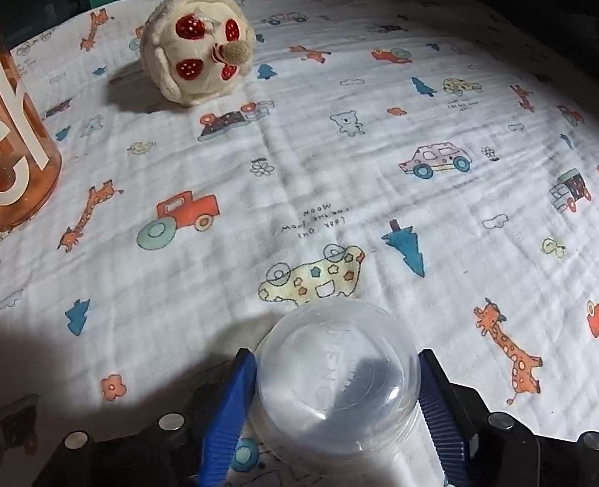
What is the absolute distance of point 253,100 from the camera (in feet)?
0.760

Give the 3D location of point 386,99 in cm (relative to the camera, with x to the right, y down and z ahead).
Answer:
(6.3, -11.0, 23.5)

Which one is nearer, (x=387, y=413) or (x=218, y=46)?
(x=387, y=413)

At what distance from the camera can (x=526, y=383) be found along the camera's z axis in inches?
4.56

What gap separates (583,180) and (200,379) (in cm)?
28.4

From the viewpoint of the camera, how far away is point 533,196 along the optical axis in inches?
7.11

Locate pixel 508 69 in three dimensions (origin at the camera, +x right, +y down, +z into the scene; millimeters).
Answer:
(230, -206, 299)

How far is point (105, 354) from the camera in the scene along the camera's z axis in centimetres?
12.8

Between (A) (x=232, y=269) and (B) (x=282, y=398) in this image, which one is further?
(A) (x=232, y=269)

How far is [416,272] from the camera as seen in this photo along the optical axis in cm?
15.0

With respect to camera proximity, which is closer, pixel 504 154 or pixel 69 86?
pixel 504 154

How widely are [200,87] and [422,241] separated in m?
0.176

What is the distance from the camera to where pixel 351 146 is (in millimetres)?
200

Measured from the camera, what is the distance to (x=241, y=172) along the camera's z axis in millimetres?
187

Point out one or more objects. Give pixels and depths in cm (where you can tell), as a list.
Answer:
- cloth-covered table (388, 170): 18.8 cm
- clear plastic dome lid (336, 387)
- plush toy (197, 45): 18.4 cm

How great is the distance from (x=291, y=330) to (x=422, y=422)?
6.2 cm

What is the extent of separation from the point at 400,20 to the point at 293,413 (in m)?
0.451

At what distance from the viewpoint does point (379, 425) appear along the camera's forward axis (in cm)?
9.8
